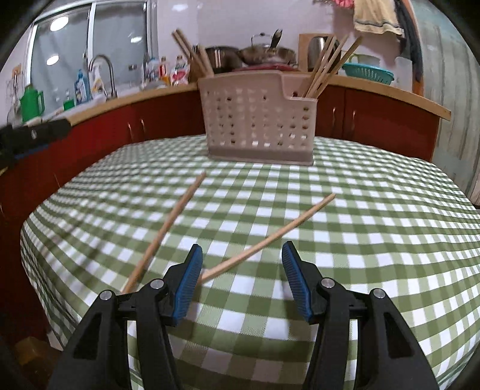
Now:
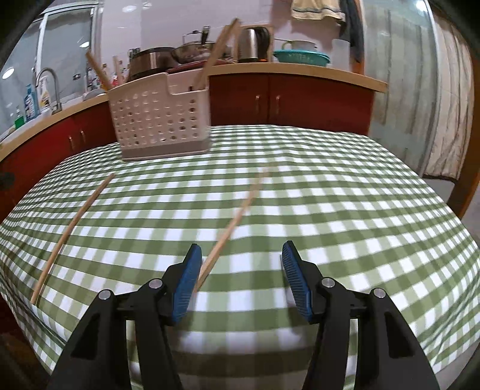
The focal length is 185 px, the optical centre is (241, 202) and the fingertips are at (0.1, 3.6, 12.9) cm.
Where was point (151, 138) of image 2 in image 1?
[251, 139]
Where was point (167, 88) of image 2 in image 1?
[281, 89]
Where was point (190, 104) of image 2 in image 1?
[303, 111]
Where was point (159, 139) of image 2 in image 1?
[262, 142]
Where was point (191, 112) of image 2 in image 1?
[304, 120]
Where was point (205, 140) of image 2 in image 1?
[311, 152]
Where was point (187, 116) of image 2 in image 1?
[298, 123]
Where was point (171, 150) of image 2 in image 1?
[274, 156]
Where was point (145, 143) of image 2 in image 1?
[243, 143]
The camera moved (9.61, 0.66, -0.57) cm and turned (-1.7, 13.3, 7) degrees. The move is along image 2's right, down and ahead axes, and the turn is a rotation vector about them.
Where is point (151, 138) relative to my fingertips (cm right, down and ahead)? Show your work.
Match in image 1: (251, 139)
Lens distortion: too large to triangulate
Depth: about 27.6 cm
Right of the camera: about -15.6 cm
Down from the camera: about -11.1 cm
Offset = (right, down, depth) - fingertips = (-15.6, -11.1, 27.6) - (0.1, 3.6, 12.9) = (-15.7, -14.7, 14.7) cm
Is that point where the fingertips would close? no
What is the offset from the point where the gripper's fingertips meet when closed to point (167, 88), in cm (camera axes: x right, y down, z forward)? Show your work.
Match in image 1: (281, 89)
Lens distortion: too large to triangulate
Depth: about 22.3 cm
Right of the camera: about -11.2 cm
Down from the camera: about -17.3 cm
Offset = (right, down, depth) - fingertips = (-11.2, -17.3, 22.3) - (0.1, 3.6, 12.9) = (-11.3, -20.9, 9.4) cm
Is that point where the fingertips would close? no
